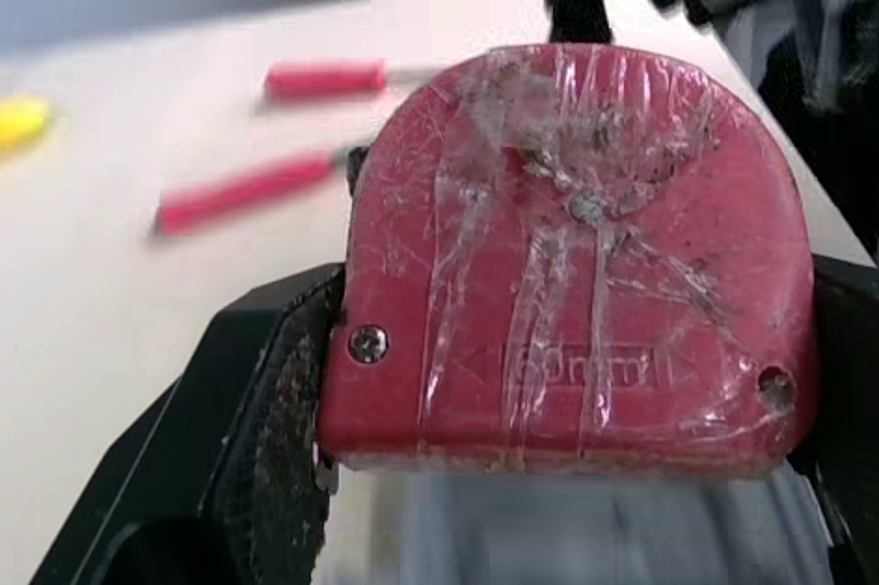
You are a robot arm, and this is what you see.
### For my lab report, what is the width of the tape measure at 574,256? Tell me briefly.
A gripper closing on the tape measure at 574,256 needs an opening of about 0.055 meters.

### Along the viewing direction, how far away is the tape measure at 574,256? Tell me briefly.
The tape measure at 574,256 is at a depth of 0.084 meters.

